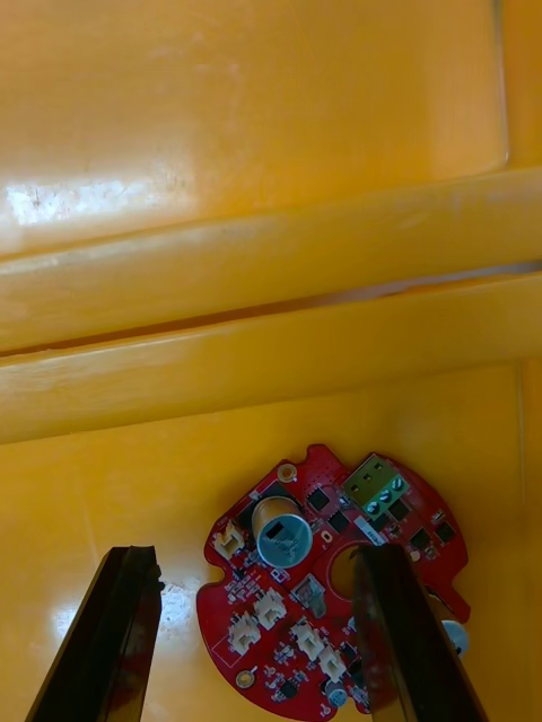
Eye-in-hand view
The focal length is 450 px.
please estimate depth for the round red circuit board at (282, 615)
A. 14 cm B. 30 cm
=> A. 14 cm
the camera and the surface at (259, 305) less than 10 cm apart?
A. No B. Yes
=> B. Yes
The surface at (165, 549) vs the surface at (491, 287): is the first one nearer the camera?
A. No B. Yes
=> A. No
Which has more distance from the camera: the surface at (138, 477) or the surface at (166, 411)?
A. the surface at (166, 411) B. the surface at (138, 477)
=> B. the surface at (138, 477)
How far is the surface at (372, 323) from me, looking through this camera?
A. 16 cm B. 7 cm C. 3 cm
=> B. 7 cm
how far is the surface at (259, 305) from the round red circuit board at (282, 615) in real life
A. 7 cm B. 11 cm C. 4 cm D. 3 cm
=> B. 11 cm
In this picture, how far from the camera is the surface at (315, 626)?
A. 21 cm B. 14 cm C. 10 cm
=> B. 14 cm
